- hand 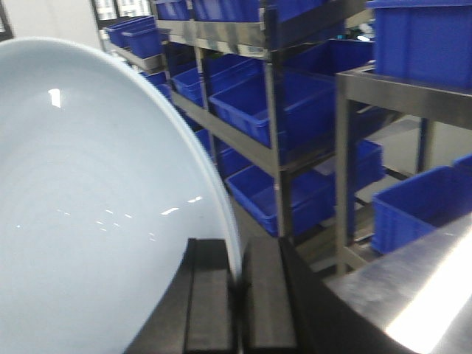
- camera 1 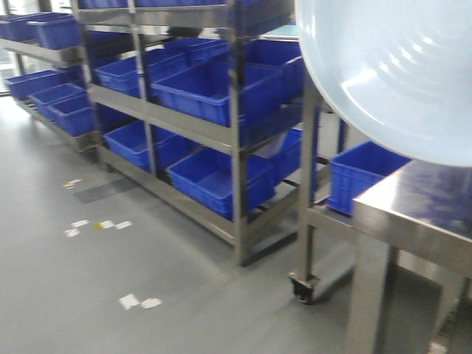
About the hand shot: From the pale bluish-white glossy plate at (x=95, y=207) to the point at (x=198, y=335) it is 10.2 cm.
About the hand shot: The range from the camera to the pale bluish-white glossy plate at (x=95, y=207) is 16.1 cm.
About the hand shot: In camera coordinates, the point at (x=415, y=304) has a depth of 31.9 cm.
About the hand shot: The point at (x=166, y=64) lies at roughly 228.0 cm from the camera.
